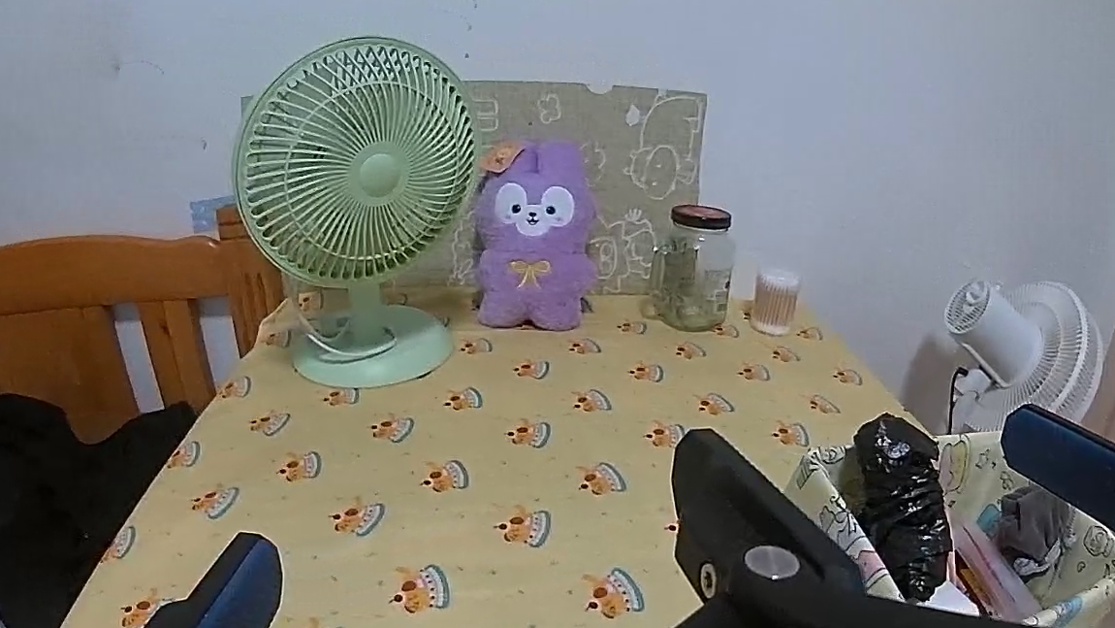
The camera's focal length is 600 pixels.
Query: Sliding the green fan straight sideways in the image until it meets the purple plush, which direction would it travel: right or left?
Result: Right.
Query: If the arm must stay on the far side of the purple plush from the green fan, which side of the purple plush should it be on, left or right?
Result: Right.
Query: Would the green fan need a longer hook than the purple plush to pull it in to the camera?
Result: No.
Query: Moving straight at a fixed speed, which of the purple plush or the green fan would take the camera more seconds to touch?
Result: The purple plush.
